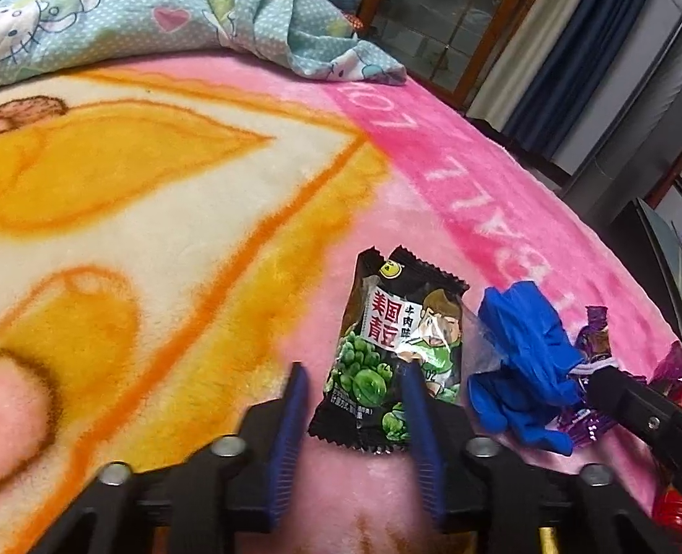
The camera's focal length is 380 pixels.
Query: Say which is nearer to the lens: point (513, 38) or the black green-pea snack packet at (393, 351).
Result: The black green-pea snack packet at (393, 351)
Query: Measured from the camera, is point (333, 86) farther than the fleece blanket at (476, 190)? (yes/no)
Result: Yes
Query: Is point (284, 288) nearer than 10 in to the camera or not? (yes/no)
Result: Yes
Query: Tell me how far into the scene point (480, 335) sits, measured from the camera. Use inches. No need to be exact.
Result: 5 in
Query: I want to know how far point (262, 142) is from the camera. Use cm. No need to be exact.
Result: 21 cm
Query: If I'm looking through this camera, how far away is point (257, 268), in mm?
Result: 147 mm
